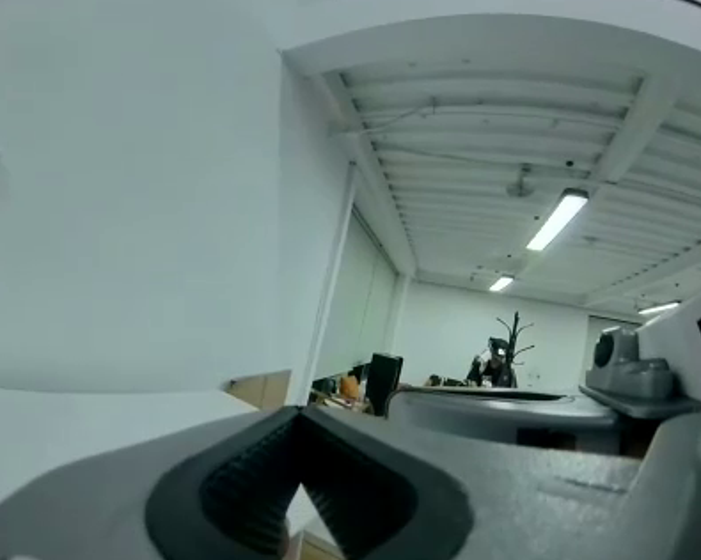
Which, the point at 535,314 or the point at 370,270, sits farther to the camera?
the point at 535,314

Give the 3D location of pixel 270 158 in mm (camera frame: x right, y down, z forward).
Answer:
(-359, -576, 1146)

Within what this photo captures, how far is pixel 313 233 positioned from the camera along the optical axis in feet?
5.382

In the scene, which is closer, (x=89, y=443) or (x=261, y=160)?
(x=89, y=443)

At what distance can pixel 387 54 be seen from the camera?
1033 millimetres

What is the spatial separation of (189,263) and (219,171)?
37.2 centimetres

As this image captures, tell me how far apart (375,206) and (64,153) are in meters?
2.449

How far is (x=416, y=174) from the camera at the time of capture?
7.603ft

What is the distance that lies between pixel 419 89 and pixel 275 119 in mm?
937

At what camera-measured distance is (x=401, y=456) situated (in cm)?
6.7

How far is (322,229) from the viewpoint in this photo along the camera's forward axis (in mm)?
1745

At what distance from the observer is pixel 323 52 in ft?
3.458

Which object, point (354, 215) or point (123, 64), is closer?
point (123, 64)

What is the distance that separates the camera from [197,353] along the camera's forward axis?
3.014 ft

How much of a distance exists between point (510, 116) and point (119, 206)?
6.747 ft

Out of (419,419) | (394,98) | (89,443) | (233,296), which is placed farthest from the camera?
(394,98)

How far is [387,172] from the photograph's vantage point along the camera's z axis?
2370 mm

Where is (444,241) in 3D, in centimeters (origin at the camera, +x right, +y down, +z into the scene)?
(127.6, -50.5, 361.6)

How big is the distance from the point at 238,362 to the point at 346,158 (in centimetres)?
163.0

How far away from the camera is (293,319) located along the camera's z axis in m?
1.569

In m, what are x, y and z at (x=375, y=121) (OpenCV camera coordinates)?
(0.214, -1.138, 1.785)

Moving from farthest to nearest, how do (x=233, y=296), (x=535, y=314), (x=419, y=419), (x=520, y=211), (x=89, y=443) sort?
(x=535, y=314)
(x=520, y=211)
(x=233, y=296)
(x=89, y=443)
(x=419, y=419)

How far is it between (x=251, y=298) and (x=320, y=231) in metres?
0.727
